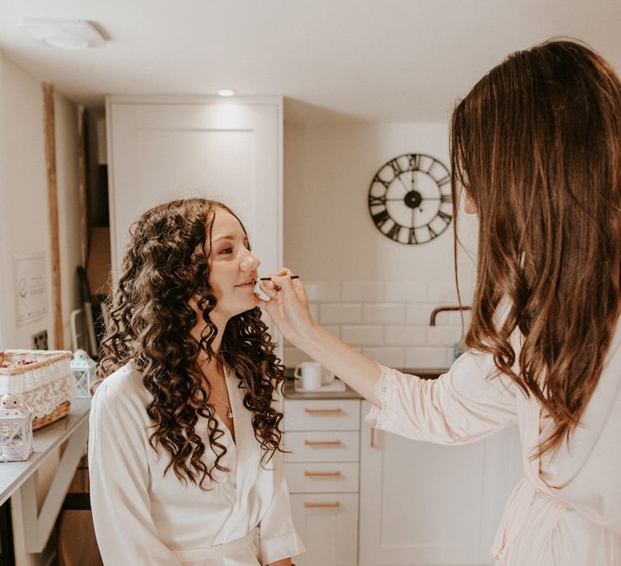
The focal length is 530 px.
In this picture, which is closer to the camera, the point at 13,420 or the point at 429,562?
the point at 13,420

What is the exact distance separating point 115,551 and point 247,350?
1.97 feet

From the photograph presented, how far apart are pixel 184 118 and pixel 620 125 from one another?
85.6 inches

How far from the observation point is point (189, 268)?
129 centimetres

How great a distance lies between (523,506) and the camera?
110 centimetres

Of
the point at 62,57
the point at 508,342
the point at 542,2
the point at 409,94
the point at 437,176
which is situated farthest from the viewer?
the point at 437,176

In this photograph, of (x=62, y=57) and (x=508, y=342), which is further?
(x=62, y=57)

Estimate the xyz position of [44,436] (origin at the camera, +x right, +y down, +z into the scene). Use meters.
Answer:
(-0.85, 0.49, 1.70)

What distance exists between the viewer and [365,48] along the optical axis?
1.89m

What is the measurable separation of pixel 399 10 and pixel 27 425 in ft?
5.35

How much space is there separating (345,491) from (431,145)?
2030mm

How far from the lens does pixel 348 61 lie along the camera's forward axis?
6.68 feet

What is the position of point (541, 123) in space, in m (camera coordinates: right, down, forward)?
(0.37, -0.25, 0.85)

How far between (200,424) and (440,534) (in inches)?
79.6

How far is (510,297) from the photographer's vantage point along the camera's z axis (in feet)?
2.96

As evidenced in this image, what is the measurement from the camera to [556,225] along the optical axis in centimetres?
83

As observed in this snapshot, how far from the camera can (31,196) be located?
2.26 metres

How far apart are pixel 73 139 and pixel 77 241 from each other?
1.76ft

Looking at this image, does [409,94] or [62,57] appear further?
[409,94]

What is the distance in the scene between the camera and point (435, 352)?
3299 mm

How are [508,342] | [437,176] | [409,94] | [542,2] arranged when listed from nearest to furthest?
[508,342] < [542,2] < [409,94] < [437,176]

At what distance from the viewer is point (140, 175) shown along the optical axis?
2627 millimetres

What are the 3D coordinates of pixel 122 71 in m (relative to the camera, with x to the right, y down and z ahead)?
(-0.77, -0.87, 2.19)
